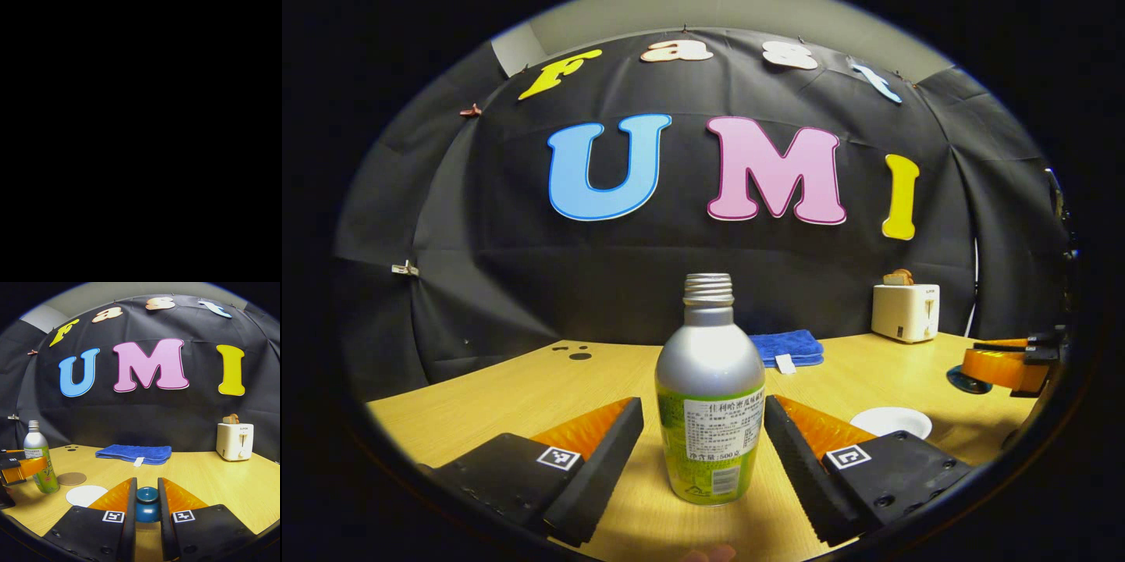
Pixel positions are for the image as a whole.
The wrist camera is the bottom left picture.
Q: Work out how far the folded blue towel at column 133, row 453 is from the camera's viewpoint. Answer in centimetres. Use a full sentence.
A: Along the camera's viewing axis, the folded blue towel at column 133, row 453 is 56.7 centimetres out.
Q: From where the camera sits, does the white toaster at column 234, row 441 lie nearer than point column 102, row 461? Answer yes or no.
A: Yes
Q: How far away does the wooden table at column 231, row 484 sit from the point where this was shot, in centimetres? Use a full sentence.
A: From the viewpoint of this photo, the wooden table at column 231, row 484 is 22.1 centimetres away.
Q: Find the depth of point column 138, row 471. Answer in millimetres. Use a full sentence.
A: From the viewpoint of this photo, point column 138, row 471 is 406 millimetres away.
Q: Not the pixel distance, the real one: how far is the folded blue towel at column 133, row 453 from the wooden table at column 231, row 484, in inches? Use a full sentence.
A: As the crow flies, the folded blue towel at column 133, row 453 to the wooden table at column 231, row 484 is 17.3 inches.
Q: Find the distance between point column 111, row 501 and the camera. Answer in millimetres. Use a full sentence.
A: Point column 111, row 501 lies at roughly 85 millimetres from the camera.
